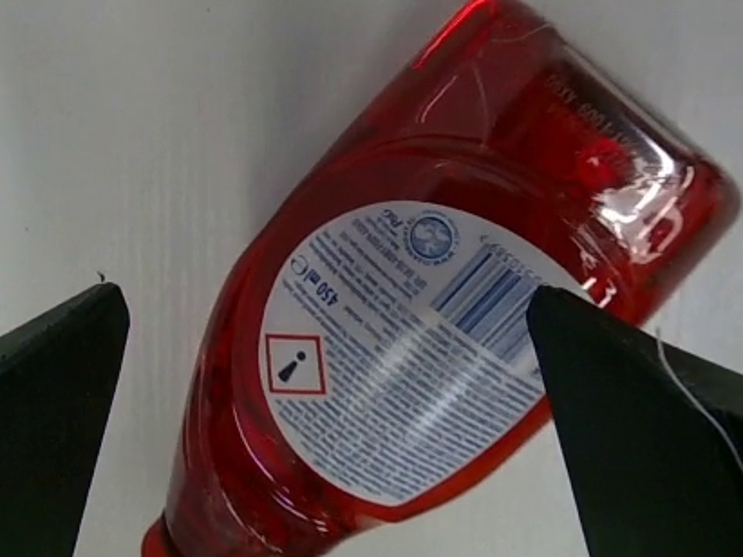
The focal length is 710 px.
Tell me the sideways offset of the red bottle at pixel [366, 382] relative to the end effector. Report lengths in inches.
0.3 right
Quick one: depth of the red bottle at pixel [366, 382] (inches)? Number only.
7.1
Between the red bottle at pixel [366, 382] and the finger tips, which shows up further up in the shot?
the finger tips
